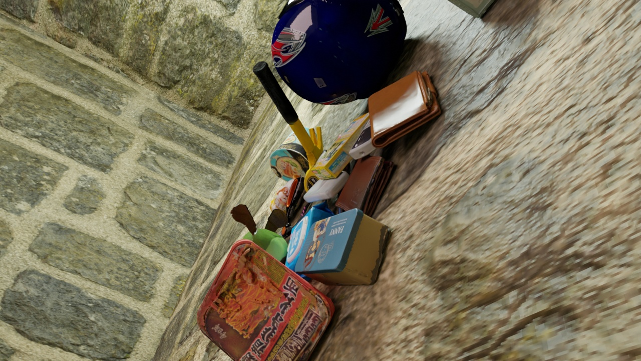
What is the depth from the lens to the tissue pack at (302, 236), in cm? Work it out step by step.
Edge pixels: (326, 204), (284, 264)
Physical size across the view ~ 12.7 cm
Size in pixels = sqrt((326 - 284)**2 + (264 - 204)**2) = 73 px
Focal length ~ 460 px
Depth = focal length * physical size / size in pixels = 460 * 12.7 / 73 = 80.0 cm
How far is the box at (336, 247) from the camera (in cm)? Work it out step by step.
Edge pixels: (302, 247), (385, 247)
Physical size across the view ~ 11.5 cm
Size in pixels = 385 - 302 = 83 px
Depth = focal length * physical size / size in pixels = 460 * 11.5 / 83 = 63.7 cm
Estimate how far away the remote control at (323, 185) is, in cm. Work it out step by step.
Edge pixels: (303, 196), (347, 180)
Physical size across the view ~ 8.5 cm
Size in pixels = sqrt((347 - 303)**2 + (196 - 180)**2) = 47 px
Depth = focal length * physical size / size in pixels = 460 * 8.5 / 47 = 83.2 cm
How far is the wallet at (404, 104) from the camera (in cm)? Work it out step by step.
Edge pixels: (370, 130), (437, 92)
Physical size across the view ~ 11.5 cm
Size in pixels = sqrt((437 - 370)**2 + (130 - 92)**2) = 77 px
Depth = focal length * physical size / size in pixels = 460 * 11.5 / 77 = 68.7 cm
